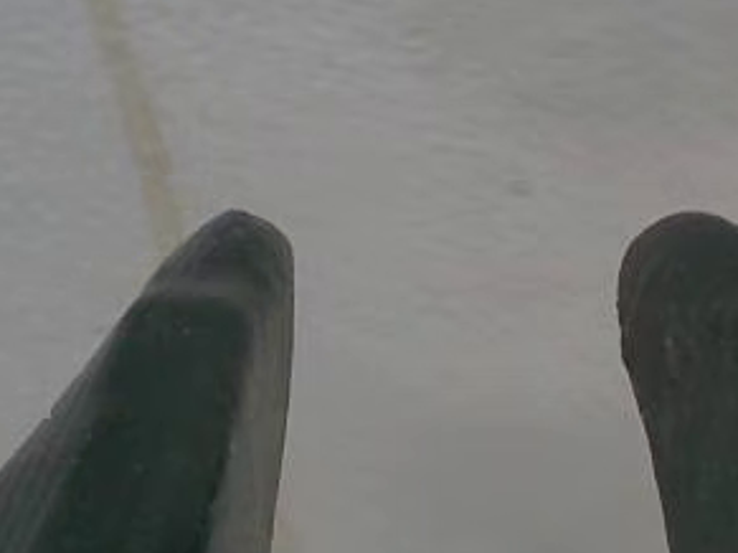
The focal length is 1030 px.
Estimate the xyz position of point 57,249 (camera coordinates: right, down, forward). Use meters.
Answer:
(-0.074, -0.007, 0.246)

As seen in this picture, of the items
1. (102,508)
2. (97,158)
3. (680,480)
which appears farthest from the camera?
(97,158)

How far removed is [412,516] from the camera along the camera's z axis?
297mm

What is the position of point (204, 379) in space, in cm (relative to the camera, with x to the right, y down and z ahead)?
(-1.1, 0.7, 7.0)

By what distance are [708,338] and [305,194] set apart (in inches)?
5.94

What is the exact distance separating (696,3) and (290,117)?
82mm

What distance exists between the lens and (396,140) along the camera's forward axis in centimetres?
20.9

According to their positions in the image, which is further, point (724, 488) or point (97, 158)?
point (97, 158)

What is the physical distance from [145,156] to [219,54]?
0.109 feet

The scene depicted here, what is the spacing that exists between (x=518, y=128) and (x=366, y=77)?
32 mm

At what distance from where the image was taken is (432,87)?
199mm

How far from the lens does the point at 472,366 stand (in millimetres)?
252

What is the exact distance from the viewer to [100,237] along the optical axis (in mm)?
241

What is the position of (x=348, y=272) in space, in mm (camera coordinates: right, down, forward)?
(-5, -1, 237)

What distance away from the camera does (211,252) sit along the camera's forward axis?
0.086 metres

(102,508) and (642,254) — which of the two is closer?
(102,508)

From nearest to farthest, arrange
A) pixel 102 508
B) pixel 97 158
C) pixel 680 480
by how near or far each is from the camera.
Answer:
pixel 102 508 < pixel 680 480 < pixel 97 158

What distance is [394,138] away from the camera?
20.9cm

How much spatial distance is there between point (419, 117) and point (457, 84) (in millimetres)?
11

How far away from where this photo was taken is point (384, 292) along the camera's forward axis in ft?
0.788

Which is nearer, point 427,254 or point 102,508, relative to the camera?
point 102,508

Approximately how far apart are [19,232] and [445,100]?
11.0cm

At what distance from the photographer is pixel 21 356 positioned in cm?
27.5
